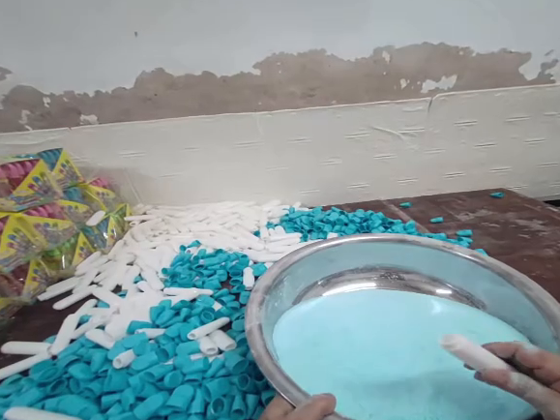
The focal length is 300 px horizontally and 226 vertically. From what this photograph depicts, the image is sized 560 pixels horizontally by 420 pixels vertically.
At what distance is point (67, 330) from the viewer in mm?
506

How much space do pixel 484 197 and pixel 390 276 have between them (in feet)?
2.510

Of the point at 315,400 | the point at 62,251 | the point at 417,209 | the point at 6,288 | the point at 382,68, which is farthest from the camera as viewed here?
the point at 417,209

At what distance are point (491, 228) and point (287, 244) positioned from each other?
0.531m

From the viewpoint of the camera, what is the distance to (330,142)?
0.928m

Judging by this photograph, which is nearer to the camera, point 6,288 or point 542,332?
point 542,332

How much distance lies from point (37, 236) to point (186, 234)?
30.1 centimetres

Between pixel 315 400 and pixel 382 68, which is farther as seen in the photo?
pixel 382 68

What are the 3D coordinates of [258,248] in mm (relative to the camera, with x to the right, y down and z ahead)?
(-50, 121, 709)

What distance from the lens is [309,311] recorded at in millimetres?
425

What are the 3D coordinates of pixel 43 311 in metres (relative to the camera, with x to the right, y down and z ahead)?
(-0.478, 0.275, 0.606)

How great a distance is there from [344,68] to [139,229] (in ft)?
2.540

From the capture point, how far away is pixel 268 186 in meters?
0.977

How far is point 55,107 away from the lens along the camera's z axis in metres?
0.809

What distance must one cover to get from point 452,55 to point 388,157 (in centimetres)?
34.9

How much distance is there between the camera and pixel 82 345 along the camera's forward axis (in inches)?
18.05

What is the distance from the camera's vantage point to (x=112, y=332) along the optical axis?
0.433 metres

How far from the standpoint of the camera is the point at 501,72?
0.841 metres

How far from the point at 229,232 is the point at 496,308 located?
1.946 ft

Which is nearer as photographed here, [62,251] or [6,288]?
[6,288]

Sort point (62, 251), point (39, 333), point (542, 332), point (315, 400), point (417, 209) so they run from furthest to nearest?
1. point (417, 209)
2. point (62, 251)
3. point (39, 333)
4. point (542, 332)
5. point (315, 400)

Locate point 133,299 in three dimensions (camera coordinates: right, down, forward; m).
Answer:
(-0.275, 0.223, 0.559)

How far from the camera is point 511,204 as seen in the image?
89.9cm
